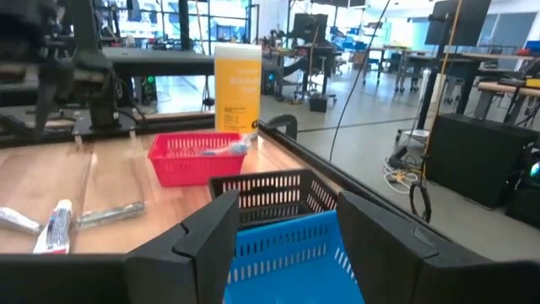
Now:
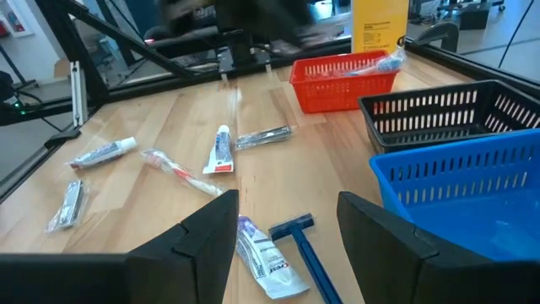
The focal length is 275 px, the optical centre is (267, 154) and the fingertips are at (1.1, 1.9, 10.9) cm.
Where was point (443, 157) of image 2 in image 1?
[267, 236]
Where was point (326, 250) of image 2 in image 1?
out of view
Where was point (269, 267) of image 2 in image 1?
out of view
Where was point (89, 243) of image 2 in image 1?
out of view
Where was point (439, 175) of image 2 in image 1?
[265, 251]
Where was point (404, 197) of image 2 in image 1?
[240, 272]
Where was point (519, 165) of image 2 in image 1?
[320, 239]
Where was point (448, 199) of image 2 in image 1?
[275, 270]
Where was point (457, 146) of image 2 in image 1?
[278, 226]
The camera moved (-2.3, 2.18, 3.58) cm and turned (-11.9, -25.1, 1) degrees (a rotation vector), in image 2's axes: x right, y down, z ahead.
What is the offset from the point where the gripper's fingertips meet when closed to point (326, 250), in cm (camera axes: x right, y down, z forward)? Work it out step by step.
In image 1: out of view, so can't triangulate
Depth ≈ 22.3 cm
Right of the camera = (x - centre x) * depth / focal length = (326 - 267) * 22.3 / 275 = 4.8 cm
Down from the camera = (y - centre y) * depth / focal length = (250 - 154) * 22.3 / 275 = 7.8 cm
Offset = (right, down, depth) - fingertips = (4.8, 7.8, 22.3) - (1.1, 1.9, 10.9) = (3.7, 5.9, 11.4) cm
Between the fingers? no
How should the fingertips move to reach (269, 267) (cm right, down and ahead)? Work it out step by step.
In image 1: out of view, so can't triangulate
Depth ≈ 20.5 cm
Right of the camera = (x - centre x) * depth / focal length = (269 - 267) * 20.5 / 275 = 0.1 cm
Down from the camera = (y - centre y) * depth / focal length = (267 - 154) * 20.5 / 275 = 8.4 cm
Offset = (right, down, depth) - fingertips = (0.1, 8.4, 20.5) - (1.1, 1.9, 10.9) = (-1.0, 6.5, 9.6) cm
Between the fingers? no
